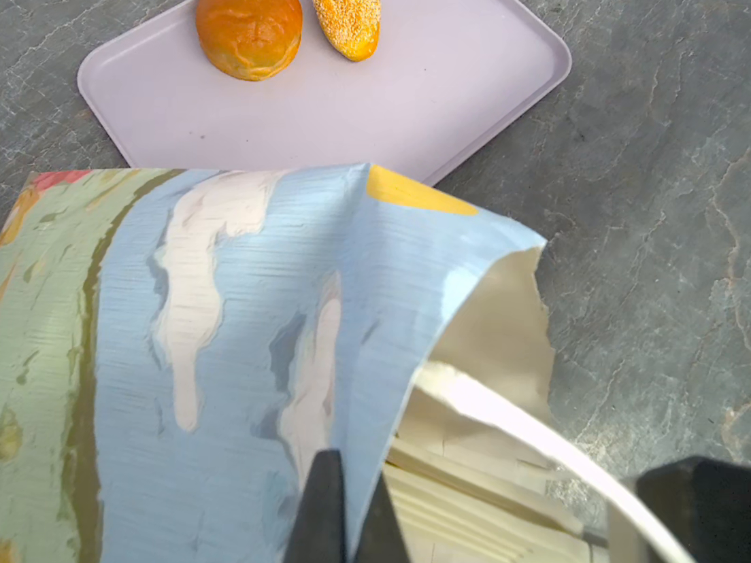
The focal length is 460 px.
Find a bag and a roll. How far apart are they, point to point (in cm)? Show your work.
Bag: at (170, 379), depth ~ 15.6 cm
Roll: at (347, 0), depth ~ 39.0 cm
Difference in the image plane ~ 23.3 cm
Depth difference = 39.0 - 15.6 = 23.4 cm
Straight-line distance = sqrt(difference in the image plane**2 + depth difference**2) = sqrt(23.3**2 + 23.4**2) = 33.0 cm
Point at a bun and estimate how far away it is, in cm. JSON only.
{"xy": [248, 22], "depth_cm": 37.6}
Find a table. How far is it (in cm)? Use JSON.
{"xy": [735, 132], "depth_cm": 42.4}
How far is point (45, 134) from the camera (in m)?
0.378
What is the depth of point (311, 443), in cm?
11.5
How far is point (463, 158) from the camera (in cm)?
38.9
